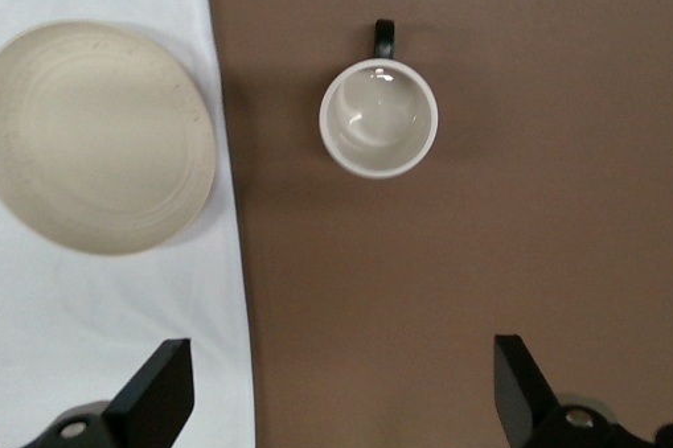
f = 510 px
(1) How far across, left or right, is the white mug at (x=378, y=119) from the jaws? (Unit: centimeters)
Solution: right 1.5
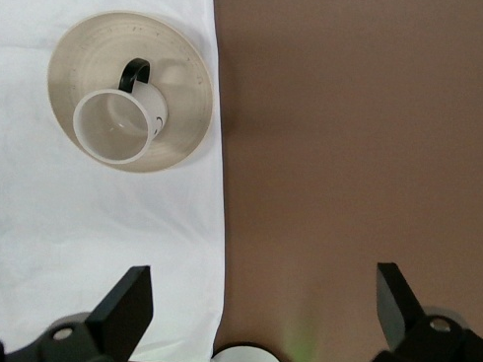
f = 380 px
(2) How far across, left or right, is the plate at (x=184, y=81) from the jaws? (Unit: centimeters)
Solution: left 13.4
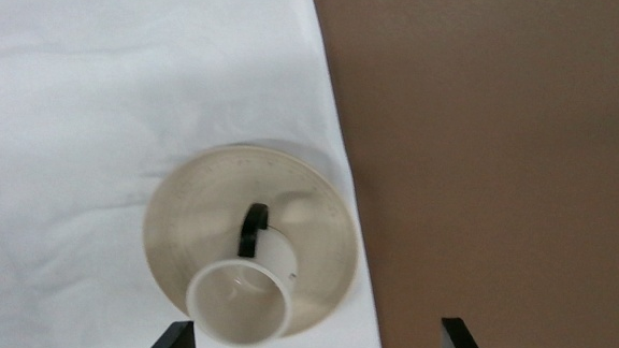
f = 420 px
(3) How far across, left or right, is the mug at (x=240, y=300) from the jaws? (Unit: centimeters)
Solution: left 10.5
